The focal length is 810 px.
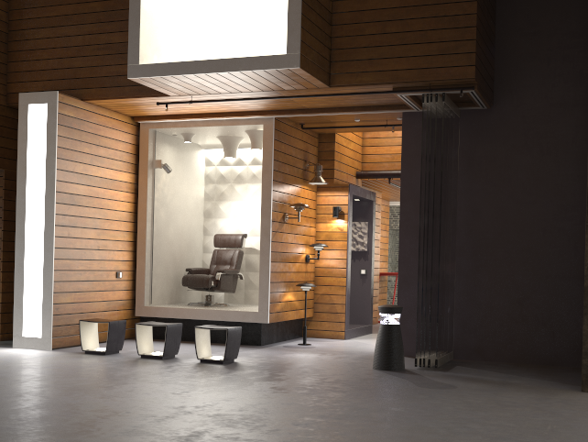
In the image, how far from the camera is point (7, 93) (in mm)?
10689

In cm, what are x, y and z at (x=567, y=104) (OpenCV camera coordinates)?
(318, -135, 947)

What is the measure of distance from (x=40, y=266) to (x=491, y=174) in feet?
18.1

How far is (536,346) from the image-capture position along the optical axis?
941 cm

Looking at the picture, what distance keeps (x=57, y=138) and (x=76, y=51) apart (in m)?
1.25

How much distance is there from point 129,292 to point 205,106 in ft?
9.19

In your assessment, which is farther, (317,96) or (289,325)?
(289,325)

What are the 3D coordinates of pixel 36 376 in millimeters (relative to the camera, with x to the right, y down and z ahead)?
(-2393, 1441, 7505)

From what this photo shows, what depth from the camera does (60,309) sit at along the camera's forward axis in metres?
9.82

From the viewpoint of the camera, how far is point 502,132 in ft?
31.9

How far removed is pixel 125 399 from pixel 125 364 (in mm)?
2183

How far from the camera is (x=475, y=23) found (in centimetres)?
850

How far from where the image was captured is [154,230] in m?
11.5

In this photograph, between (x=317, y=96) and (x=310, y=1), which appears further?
(x=317, y=96)

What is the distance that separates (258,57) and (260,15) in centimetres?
213

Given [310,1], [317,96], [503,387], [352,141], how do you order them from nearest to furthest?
1. [503,387]
2. [310,1]
3. [317,96]
4. [352,141]

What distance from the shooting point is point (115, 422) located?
5.47 metres

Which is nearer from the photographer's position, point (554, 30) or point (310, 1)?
point (310, 1)

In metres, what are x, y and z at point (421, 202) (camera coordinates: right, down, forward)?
(1.40, -0.20, 8.87)

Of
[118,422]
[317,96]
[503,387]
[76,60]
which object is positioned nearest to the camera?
[118,422]

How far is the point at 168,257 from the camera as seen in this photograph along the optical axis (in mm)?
11841

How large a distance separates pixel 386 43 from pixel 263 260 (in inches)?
130

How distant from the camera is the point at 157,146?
1157cm
